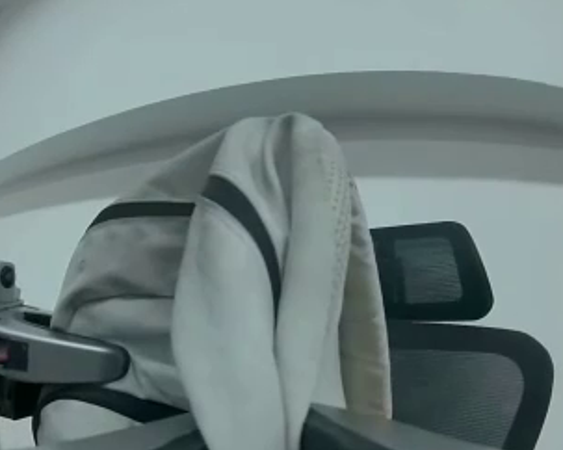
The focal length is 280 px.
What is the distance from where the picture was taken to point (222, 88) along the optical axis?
21.77 inches

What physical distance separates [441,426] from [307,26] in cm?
78.5

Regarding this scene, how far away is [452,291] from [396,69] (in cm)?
40.3

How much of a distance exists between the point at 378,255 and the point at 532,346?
0.29 metres

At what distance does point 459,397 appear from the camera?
1.084 ft

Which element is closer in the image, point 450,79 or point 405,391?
point 405,391

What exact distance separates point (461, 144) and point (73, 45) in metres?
1.22

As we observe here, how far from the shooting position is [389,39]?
499 mm

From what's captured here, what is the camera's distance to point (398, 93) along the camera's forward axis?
0.54 meters

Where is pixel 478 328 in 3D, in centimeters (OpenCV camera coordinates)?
(29.5, 14.8, 35.0)

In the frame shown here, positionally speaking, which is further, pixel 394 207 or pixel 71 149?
pixel 71 149

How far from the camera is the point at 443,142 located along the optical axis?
584 mm

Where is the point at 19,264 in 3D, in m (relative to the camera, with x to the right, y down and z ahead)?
(-0.978, 0.126, 0.813)

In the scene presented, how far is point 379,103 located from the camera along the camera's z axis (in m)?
0.58

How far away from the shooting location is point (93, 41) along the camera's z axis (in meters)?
0.73

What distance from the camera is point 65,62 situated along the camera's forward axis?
74.6cm
